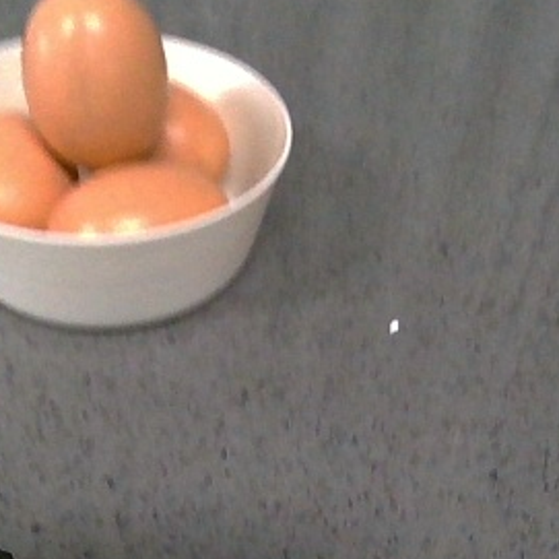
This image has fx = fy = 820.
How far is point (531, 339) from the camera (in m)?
0.27
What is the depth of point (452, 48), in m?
0.41
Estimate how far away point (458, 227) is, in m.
0.31
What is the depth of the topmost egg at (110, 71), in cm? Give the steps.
Actual size ≈ 4.1 cm
Edges: (23, 71), (166, 71)
Size in the image = 166 − 23 = 143 px
Depth = focal length × actual size / size in the image = 820 × 4.1 / 143 = 23.5 cm
